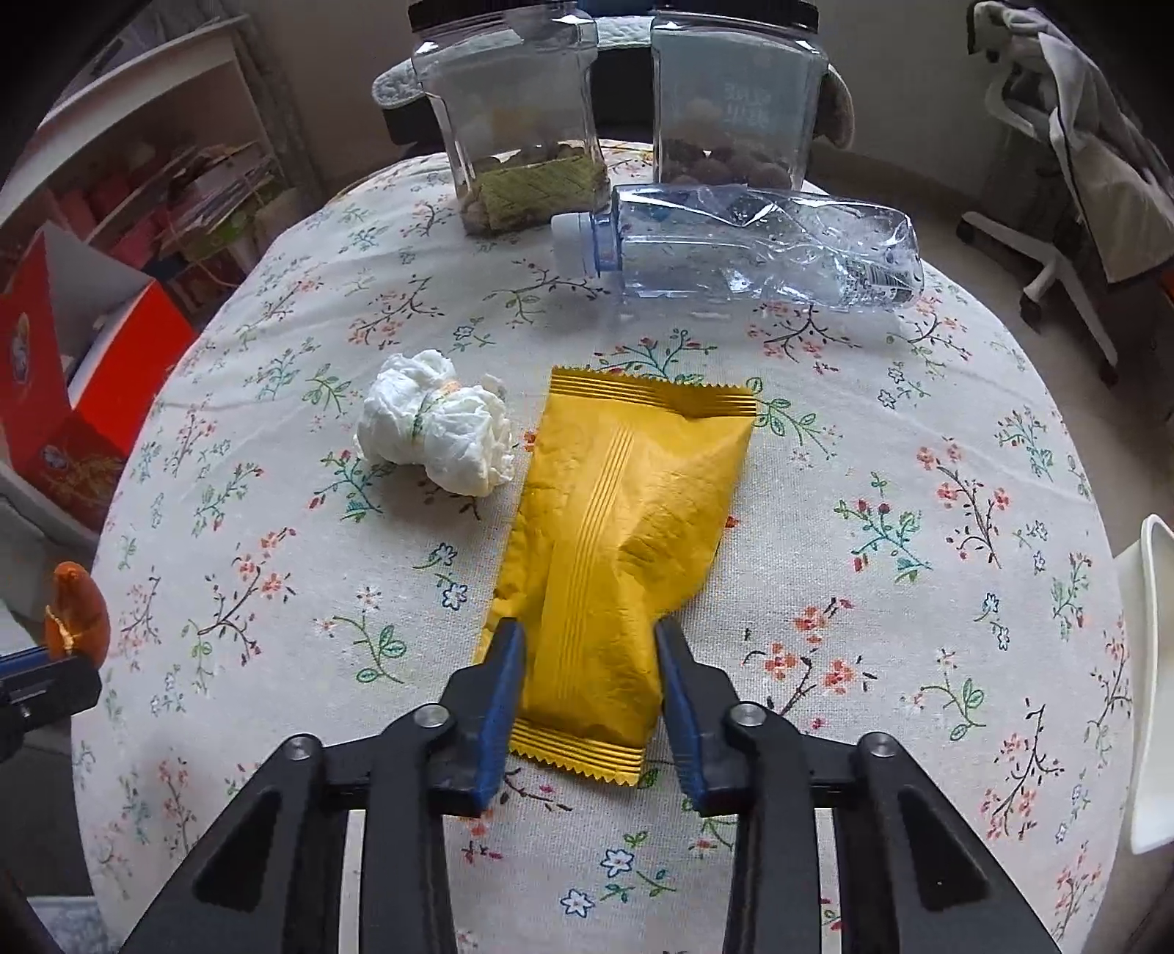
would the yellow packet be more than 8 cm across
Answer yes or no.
no

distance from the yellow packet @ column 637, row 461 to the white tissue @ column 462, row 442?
5.0 cm

